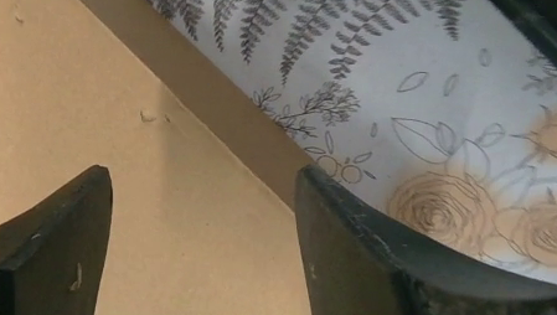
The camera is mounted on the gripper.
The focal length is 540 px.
<question>With the spot at (63, 1) as zero, what's the depth of the spot at (318, 66)?
A: 7.8 cm B: 4.7 cm</question>
<answer>B</answer>
<question>Along the viewing direction, how far away is the spot at (96, 51)?
A: 17.5 cm B: 10.0 cm</question>
<answer>A</answer>
<question>depth from camera for the spot at (403, 5)
A: 31.7 cm B: 49.3 cm C: 20.3 cm D: 13.1 cm</question>
<answer>C</answer>
<question>In this photo, does the spot at (304, 220) lie less than 8 cm from the point the shot was taken from?
A: No B: Yes</question>
<answer>A</answer>
